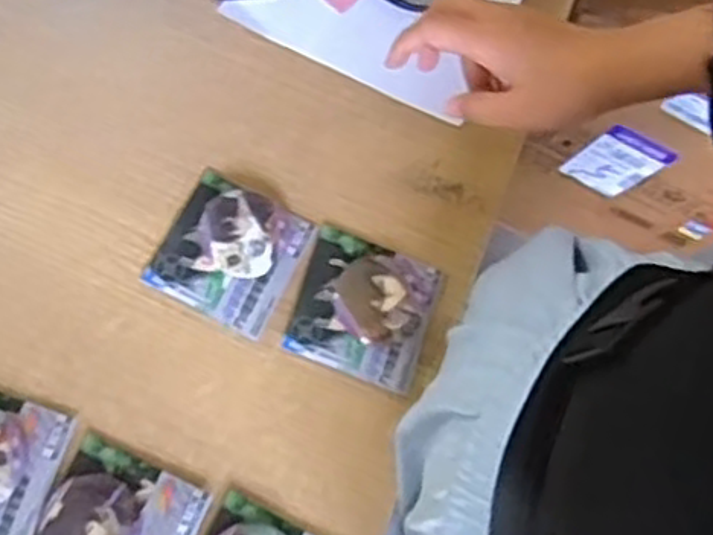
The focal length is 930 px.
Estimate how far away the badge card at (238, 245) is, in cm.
58.5
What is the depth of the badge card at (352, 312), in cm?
57.5
